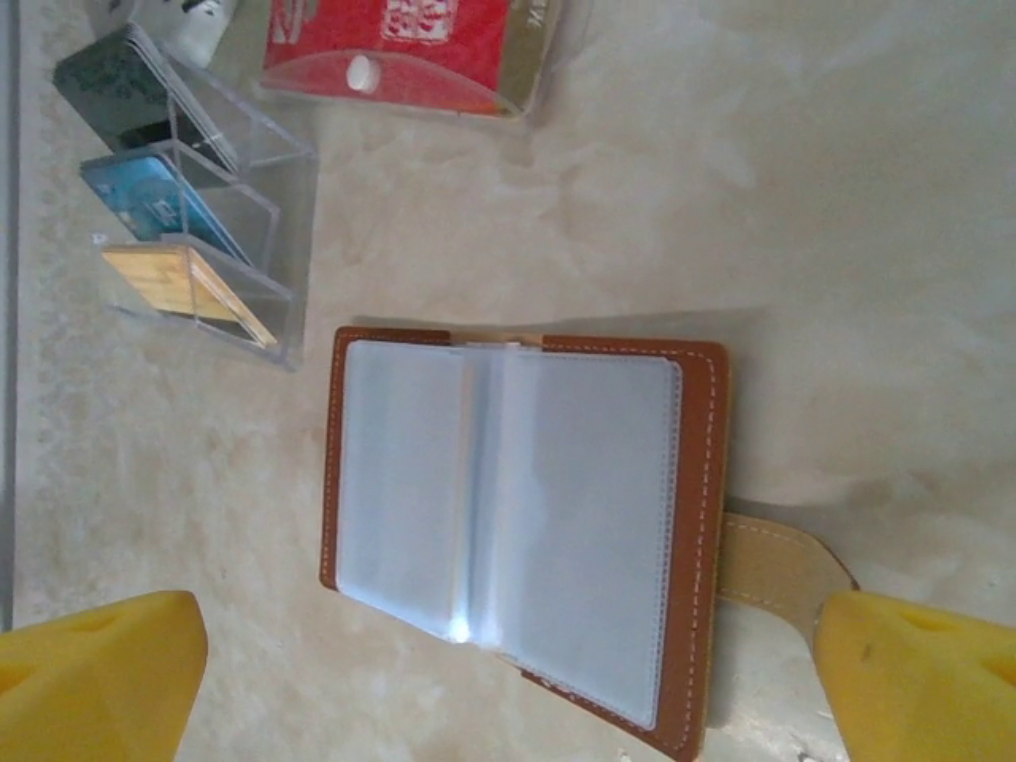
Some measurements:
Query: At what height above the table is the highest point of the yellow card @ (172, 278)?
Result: 1.9 in
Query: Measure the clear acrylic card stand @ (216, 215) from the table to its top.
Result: 2.3 in
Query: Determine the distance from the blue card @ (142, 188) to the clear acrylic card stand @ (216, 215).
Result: 1.6 in
